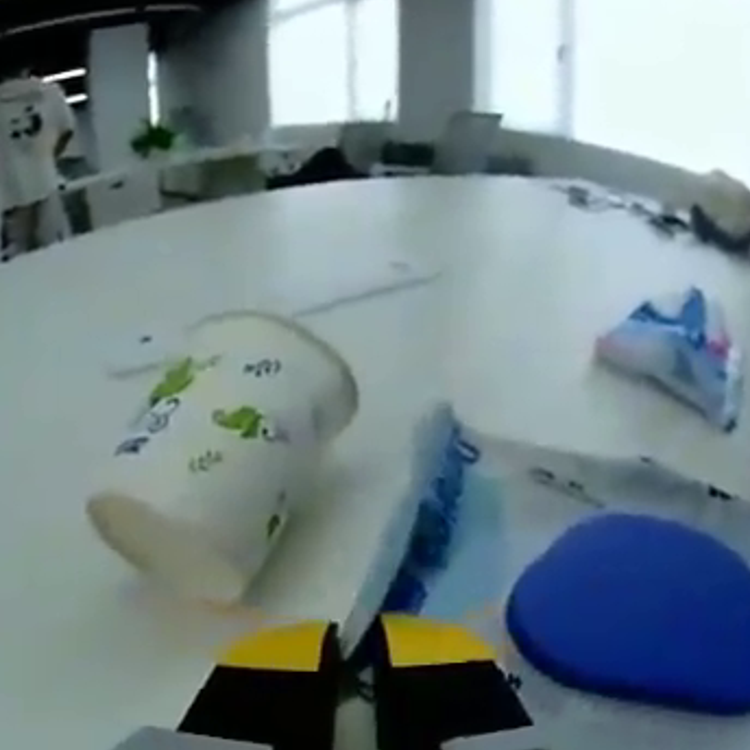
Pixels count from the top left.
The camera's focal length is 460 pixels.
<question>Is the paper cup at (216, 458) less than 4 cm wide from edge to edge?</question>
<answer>No</answer>
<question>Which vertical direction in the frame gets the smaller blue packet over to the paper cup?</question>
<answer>Down</answer>
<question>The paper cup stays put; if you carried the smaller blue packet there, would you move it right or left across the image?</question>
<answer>Left</answer>
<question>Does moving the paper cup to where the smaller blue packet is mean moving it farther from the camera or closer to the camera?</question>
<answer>Farther</answer>
